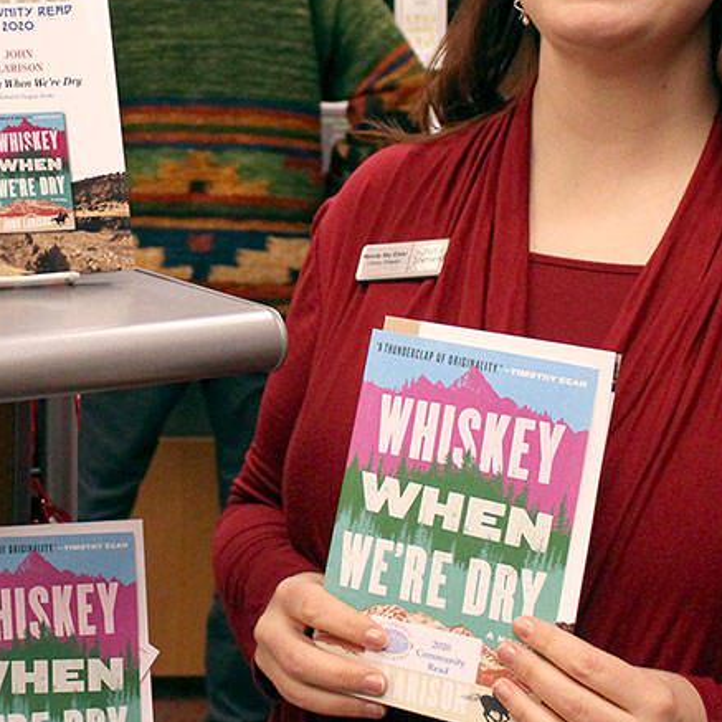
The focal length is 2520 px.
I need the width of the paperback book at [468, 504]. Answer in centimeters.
13.5 cm
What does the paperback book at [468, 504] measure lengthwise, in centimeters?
21.1 cm
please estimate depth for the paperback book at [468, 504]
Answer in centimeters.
138.8 cm
